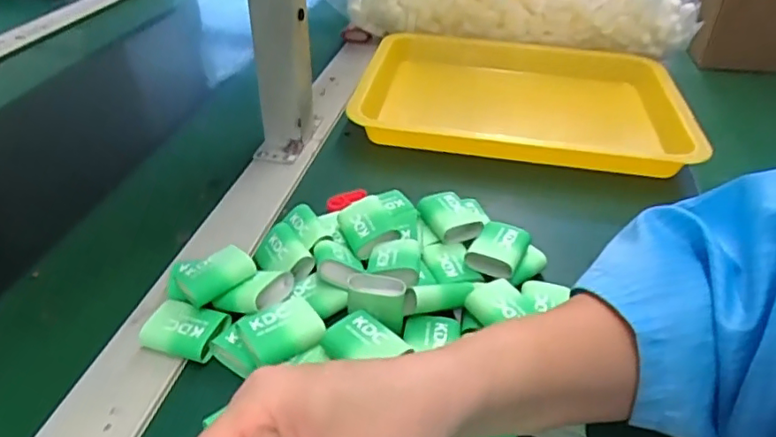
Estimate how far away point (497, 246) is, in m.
0.394
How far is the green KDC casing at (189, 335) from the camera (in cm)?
35.1
